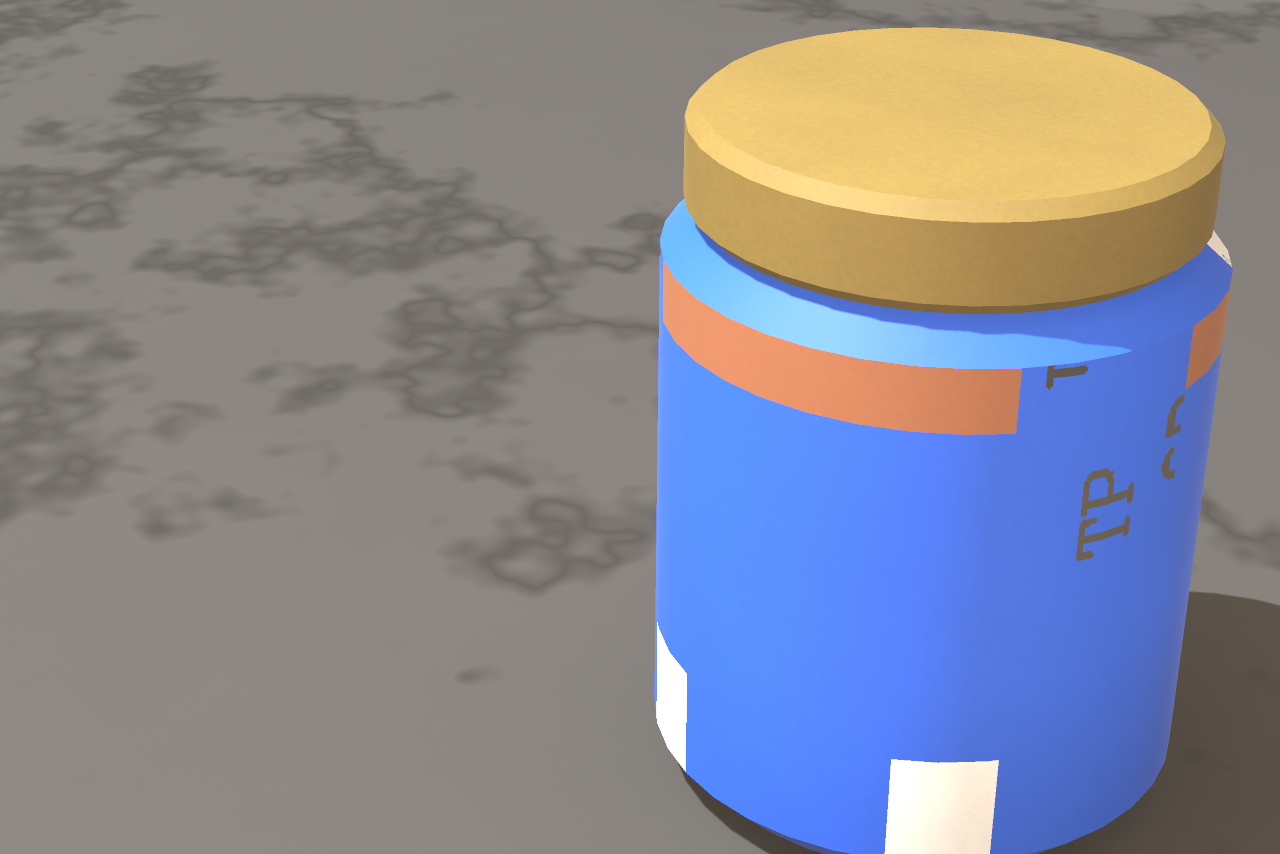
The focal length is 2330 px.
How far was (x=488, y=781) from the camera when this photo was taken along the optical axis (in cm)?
34.6

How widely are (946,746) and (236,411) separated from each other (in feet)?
0.623

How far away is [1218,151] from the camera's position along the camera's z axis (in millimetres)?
299

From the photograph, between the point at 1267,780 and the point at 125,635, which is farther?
the point at 125,635

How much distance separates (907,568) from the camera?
11.76 inches

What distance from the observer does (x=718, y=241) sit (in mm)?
301

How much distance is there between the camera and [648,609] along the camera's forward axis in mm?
388

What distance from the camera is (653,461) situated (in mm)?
435

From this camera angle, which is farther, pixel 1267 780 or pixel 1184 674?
pixel 1184 674

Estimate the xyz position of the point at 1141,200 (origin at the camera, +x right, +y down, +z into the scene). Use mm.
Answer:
(61, -28, 285)

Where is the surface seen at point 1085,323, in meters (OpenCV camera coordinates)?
(0.055, -0.013, 0.289)

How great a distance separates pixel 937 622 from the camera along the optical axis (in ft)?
0.990

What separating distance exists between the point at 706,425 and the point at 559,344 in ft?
0.568

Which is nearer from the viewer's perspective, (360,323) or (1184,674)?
(1184,674)

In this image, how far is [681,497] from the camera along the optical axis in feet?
1.050

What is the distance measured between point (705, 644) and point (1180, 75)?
1.182 ft

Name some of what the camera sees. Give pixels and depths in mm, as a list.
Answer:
- jar (933, 435): 289 mm

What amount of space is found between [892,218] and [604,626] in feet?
0.405
